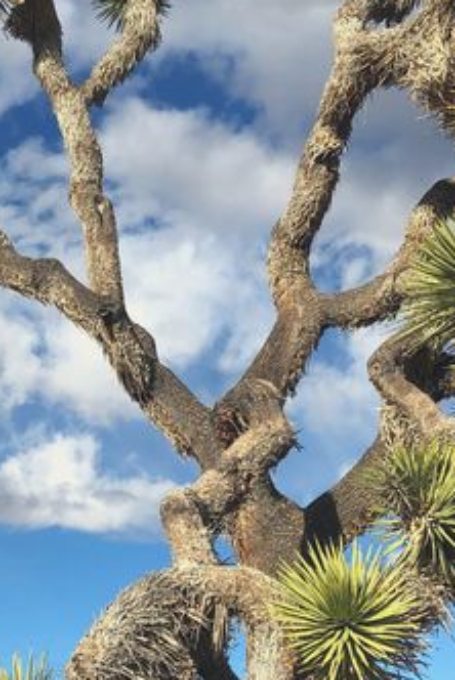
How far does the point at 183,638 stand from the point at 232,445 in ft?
9.30

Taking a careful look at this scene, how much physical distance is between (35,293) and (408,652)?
20.0ft

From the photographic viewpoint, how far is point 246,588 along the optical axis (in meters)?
9.77

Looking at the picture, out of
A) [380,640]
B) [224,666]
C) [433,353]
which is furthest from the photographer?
[433,353]

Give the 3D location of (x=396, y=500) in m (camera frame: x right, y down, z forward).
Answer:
(1.47, 1.40, 10.07)

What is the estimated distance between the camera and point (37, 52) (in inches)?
581

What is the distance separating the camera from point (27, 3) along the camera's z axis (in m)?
14.9

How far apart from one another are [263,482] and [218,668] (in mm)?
2242

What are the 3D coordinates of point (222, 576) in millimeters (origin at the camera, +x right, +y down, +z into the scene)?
(-41, 2042, 9859)

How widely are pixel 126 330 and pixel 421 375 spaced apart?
325 cm

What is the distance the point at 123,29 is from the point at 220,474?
6.15m

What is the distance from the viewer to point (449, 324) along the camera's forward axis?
10206 mm

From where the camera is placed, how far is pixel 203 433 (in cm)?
1258

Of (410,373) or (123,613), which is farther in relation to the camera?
(410,373)

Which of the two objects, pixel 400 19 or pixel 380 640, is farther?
pixel 400 19

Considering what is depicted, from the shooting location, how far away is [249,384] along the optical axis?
1264 centimetres

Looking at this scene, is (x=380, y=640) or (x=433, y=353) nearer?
(x=380, y=640)

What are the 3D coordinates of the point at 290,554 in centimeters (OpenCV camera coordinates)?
(63, 215, 1155)

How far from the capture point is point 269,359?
13.0 metres

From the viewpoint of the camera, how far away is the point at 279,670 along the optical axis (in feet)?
30.8

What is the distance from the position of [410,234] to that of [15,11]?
5862 millimetres

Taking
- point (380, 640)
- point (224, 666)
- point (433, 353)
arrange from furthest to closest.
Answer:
1. point (433, 353)
2. point (224, 666)
3. point (380, 640)

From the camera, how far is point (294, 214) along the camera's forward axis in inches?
531
